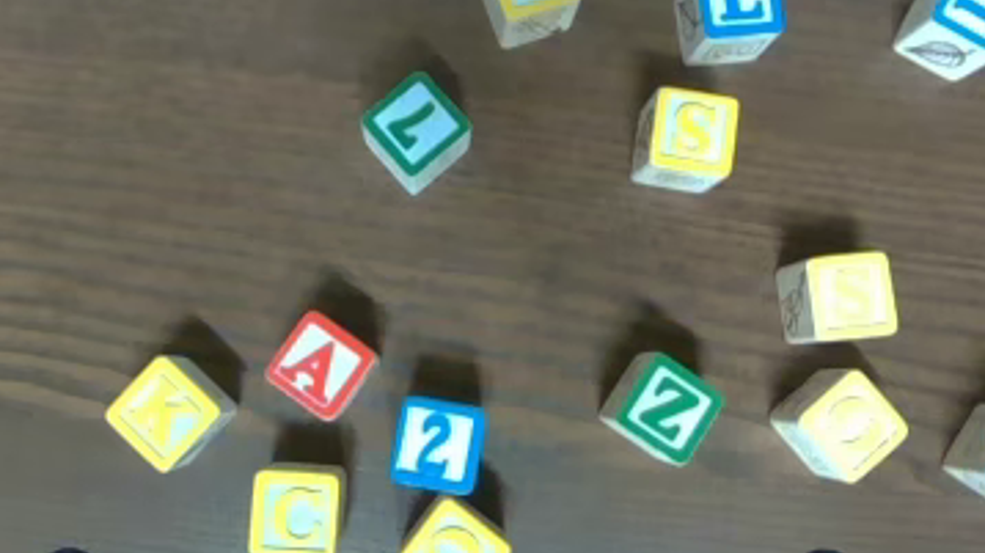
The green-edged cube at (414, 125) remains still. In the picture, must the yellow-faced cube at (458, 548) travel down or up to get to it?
up
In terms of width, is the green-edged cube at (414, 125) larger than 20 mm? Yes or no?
yes
